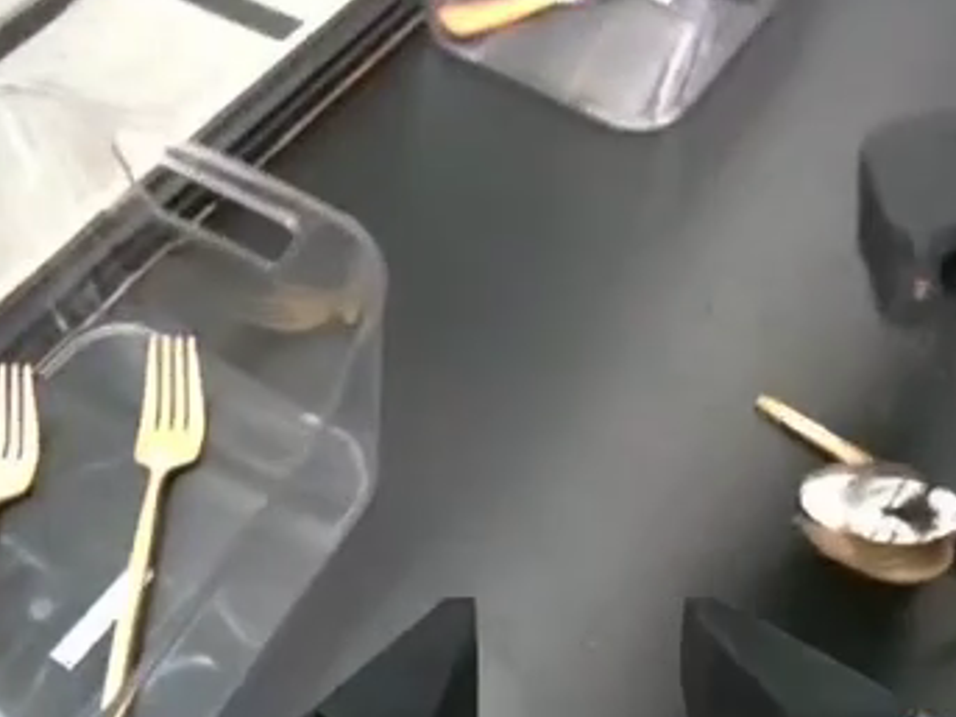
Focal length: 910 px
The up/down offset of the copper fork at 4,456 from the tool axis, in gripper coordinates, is 5 cm down.
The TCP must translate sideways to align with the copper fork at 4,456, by 20 cm left.
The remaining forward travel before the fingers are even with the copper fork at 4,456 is 22 cm.
